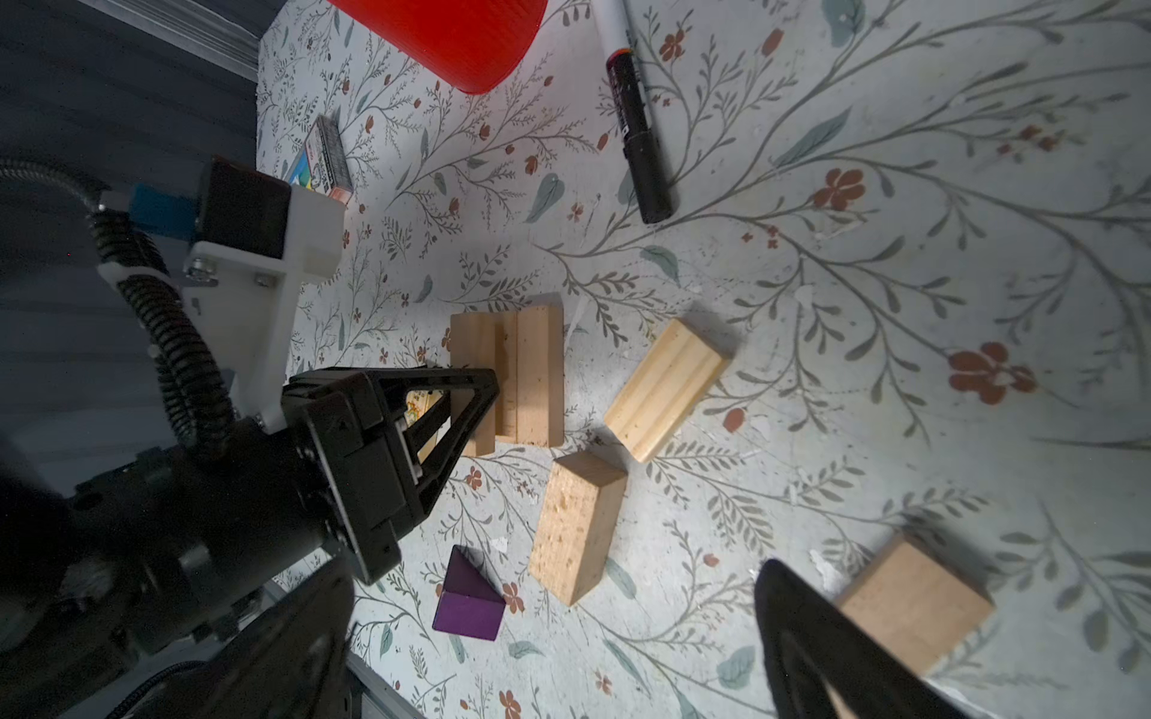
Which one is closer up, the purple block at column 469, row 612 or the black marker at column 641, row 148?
The black marker.
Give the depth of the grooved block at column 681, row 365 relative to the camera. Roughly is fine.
~177 mm.
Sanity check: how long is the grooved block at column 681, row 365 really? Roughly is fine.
~59 mm.
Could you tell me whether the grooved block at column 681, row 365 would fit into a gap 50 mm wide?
Yes.
